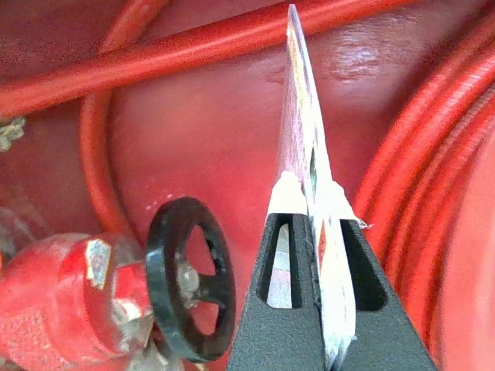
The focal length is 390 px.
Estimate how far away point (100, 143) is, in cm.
32.0
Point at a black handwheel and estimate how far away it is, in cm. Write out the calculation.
Pixel: (183, 215)
Edges: (175, 199), (205, 361)
Span in pixels = √((205 − 175)² + (361 − 199)²) = 165 px
True span ≈ 10.2 cm
Distance = focal length × true span / span in pixels = 390 × 10.2 / 165 = 24.1 cm
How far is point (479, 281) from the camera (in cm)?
21.0
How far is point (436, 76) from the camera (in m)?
0.234
